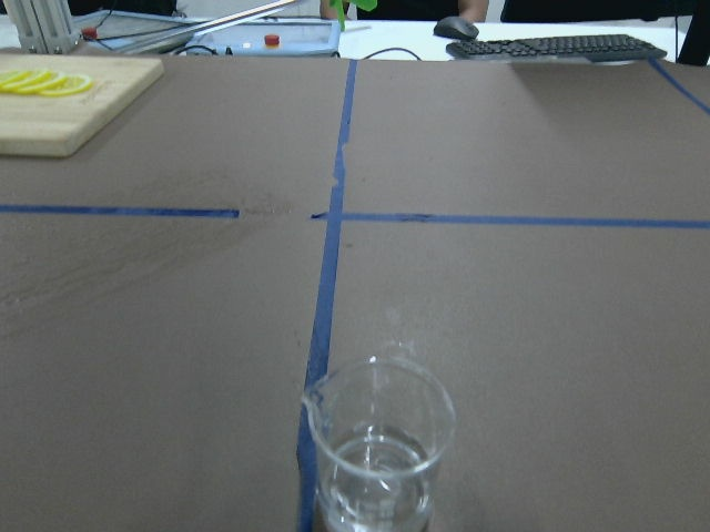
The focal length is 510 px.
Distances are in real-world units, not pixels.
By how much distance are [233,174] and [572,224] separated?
0.888 ft

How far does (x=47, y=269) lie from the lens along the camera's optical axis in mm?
324

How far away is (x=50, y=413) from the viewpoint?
24.0 cm

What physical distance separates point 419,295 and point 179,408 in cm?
14.9

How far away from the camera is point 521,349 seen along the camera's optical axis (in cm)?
27.8

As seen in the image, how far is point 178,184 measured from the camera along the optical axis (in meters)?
0.413

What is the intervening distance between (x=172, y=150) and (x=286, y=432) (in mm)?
320

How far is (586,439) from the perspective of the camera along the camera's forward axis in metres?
0.235

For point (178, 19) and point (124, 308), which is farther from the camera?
point (178, 19)

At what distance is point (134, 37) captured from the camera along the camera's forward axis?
1.022m

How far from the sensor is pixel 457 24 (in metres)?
1.168

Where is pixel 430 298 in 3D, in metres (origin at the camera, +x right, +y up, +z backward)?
(0.045, -0.021, -0.309)

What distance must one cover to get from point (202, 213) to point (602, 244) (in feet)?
0.945

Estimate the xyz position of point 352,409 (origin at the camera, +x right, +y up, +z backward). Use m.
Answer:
(-0.002, -0.069, -0.245)

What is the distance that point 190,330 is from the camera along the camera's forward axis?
0.932 ft

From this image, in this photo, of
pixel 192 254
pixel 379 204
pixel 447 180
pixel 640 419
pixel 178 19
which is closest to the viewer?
pixel 640 419

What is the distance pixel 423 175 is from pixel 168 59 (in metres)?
0.436

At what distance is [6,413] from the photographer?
9.40 inches

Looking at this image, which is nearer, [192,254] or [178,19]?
[192,254]

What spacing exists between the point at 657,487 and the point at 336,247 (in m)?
0.221

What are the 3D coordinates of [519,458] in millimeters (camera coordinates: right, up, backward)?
(72, -86, -227)

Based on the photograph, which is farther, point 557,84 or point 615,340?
point 557,84

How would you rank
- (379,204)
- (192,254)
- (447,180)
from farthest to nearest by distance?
1. (447,180)
2. (379,204)
3. (192,254)
